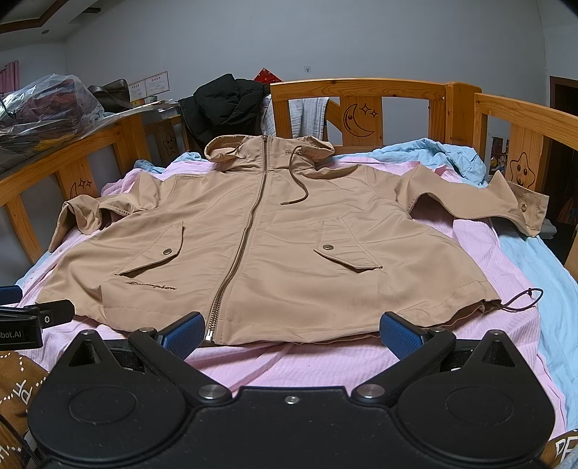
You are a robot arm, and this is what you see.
What is the depth value of the point at (x=392, y=424)? The point at (x=392, y=424) sits about 0.045 m away.
Compute the depth of the point at (x=157, y=354) in camera coordinates. Estimated at 0.069 m.
Distance from the point at (x=328, y=80) to the point at (x=423, y=230)? I'd say 0.497 m.
